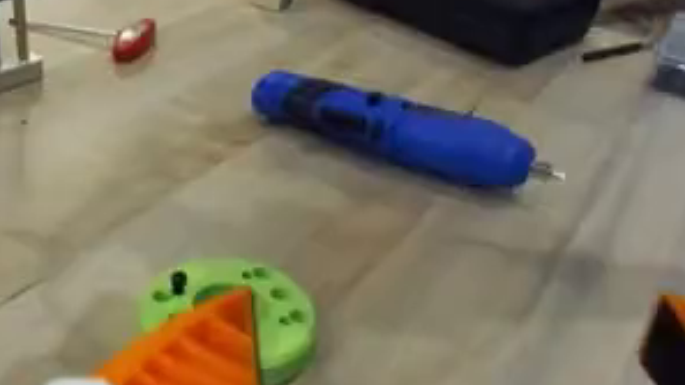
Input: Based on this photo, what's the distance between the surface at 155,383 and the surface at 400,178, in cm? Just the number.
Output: 45.3
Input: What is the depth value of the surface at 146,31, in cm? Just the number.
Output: 71.6
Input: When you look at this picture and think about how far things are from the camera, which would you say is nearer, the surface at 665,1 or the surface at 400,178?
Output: surface at 400,178
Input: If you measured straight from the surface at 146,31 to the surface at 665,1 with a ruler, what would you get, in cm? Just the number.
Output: 62.3
